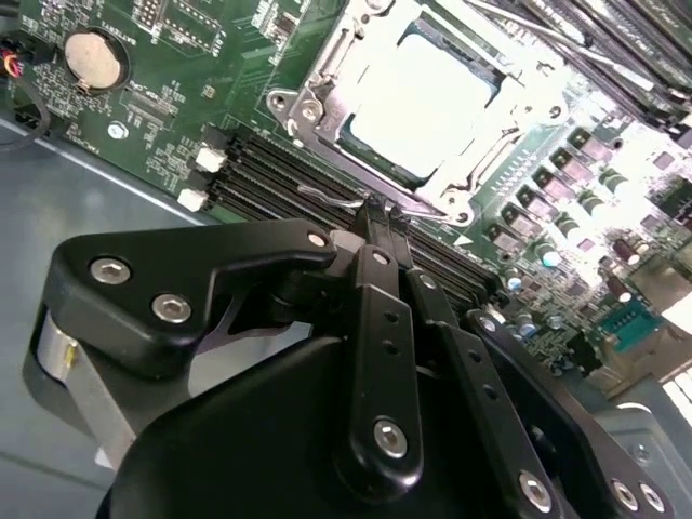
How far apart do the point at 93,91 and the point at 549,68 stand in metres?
0.17

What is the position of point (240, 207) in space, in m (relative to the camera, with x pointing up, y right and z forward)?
(0.022, -0.046, 0.191)

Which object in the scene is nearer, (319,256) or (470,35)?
(319,256)

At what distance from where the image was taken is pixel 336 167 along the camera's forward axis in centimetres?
18.3

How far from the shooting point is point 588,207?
18.5 centimetres

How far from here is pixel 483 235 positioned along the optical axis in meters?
0.20

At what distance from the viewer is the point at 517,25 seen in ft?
0.50

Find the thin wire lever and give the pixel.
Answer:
[353, 203]

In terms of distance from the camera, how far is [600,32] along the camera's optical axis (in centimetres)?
15.2

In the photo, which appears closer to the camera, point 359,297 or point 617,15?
point 359,297

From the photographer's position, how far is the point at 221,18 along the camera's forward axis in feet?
0.51

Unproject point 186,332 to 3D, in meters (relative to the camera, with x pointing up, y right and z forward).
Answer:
(-0.012, -0.026, 0.069)

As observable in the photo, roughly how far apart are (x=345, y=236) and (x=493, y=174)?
0.284ft

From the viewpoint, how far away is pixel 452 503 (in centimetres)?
6.5

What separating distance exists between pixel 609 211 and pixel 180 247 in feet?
0.58

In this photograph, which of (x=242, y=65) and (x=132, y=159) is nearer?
(x=242, y=65)

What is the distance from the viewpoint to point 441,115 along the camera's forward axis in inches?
6.43

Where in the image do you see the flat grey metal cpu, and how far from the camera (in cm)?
(421, 103), 16.1 cm

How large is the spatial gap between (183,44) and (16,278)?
0.17 meters
